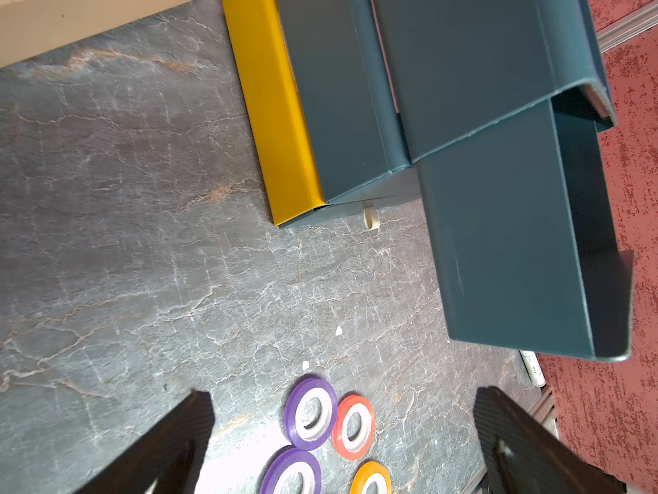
the surface at <155, 254> camera distance (centimetres) = 20.1
depth of the surface at <376, 315> (centimetres) = 32.7
proximity winner the surface at <404, 297> vs the surface at <127, 41> = surface at <127, 41>
less depth (the surface at <414, 113> vs the surface at <218, 344>) = surface at <414, 113>
